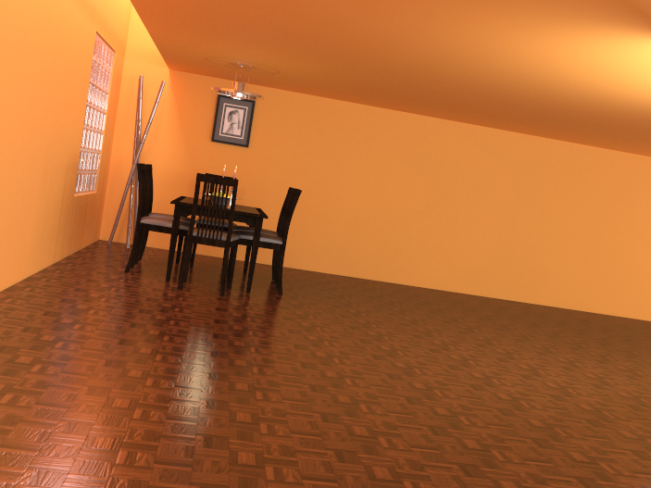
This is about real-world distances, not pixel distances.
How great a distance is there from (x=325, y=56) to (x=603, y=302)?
15.2ft

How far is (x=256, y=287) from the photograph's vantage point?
6.34 metres

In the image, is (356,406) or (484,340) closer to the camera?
(356,406)

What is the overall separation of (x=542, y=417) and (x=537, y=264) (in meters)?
5.12

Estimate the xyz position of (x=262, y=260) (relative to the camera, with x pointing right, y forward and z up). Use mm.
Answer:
(-624, 8170, -166)

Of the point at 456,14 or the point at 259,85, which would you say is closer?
the point at 456,14

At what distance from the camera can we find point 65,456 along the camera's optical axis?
88.9 inches

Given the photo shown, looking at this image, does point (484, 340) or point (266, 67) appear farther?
point (266, 67)

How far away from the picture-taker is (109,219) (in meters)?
7.97

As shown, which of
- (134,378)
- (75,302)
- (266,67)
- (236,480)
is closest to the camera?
(236,480)

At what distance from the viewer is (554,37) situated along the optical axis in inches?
153

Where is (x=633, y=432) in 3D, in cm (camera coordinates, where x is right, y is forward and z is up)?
(135, 356, -83)

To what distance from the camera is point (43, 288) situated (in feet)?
15.8

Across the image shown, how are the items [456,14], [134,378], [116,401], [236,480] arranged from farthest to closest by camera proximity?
[456,14] → [134,378] → [116,401] → [236,480]

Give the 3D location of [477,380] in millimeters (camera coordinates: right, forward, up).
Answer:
(776, 4161, -695)

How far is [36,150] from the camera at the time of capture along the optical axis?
4862mm

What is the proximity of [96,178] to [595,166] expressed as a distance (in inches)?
196

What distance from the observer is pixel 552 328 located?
266 inches

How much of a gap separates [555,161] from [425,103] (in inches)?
77.5

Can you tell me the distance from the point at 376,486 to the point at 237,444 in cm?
47

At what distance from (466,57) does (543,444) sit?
97.2 inches

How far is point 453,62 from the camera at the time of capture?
4.99 metres

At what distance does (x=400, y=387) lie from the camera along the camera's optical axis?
3.72 meters
